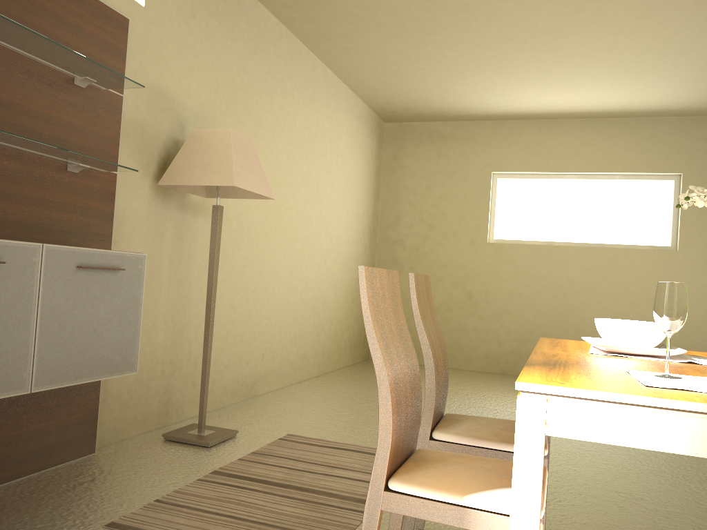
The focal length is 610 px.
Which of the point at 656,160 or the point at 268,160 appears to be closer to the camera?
the point at 268,160

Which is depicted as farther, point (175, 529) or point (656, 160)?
point (656, 160)

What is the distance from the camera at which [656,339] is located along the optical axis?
198 centimetres

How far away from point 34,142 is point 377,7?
9.60 feet

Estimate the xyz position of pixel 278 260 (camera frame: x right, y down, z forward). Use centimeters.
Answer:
(-62, -4, 510)

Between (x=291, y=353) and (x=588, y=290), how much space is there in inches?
139

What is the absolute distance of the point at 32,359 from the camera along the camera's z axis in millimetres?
2309

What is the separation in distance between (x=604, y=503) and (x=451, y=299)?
4.51 metres

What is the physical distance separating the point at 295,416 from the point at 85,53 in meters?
2.62

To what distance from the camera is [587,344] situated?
2409 millimetres

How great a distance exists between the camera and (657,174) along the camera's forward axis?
6.76 m

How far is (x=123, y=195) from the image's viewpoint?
3.28 metres

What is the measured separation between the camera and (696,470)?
3603 millimetres

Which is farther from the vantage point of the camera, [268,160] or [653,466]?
[268,160]

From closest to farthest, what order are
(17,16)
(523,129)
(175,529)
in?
(175,529) < (17,16) < (523,129)

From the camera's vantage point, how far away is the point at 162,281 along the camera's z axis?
365cm

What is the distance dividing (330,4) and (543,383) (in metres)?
3.94

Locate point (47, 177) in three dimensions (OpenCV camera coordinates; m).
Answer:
(-1.38, -0.40, 2.75)

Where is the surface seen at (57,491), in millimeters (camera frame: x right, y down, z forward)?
(-1250, 958, 2587)

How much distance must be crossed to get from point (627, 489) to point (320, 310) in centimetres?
344

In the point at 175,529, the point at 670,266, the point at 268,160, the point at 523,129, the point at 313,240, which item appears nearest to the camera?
the point at 175,529

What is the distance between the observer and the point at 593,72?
5.51m

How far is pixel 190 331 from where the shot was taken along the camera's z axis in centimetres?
395
